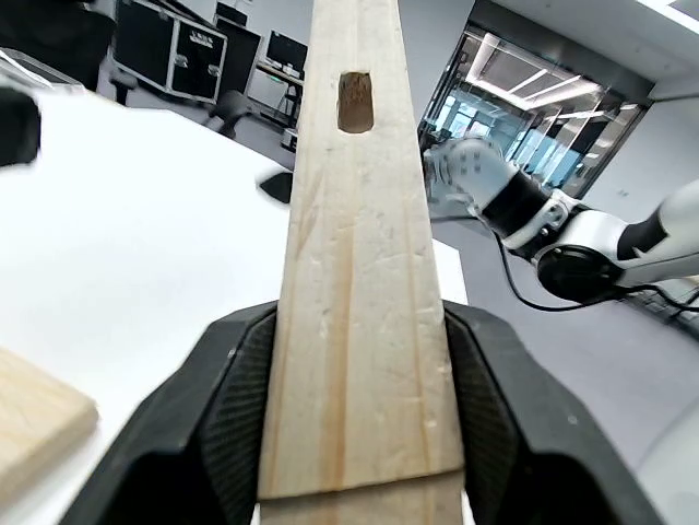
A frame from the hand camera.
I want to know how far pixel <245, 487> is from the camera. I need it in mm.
Around 63 mm.
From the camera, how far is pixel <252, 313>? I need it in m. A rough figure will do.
Around 0.08 m.
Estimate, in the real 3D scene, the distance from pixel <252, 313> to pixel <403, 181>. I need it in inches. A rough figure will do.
Around 2 in.
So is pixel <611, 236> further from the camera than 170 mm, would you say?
Yes.
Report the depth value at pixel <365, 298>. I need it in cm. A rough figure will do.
Around 8 cm.
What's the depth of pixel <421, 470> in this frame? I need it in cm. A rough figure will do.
Around 6 cm.
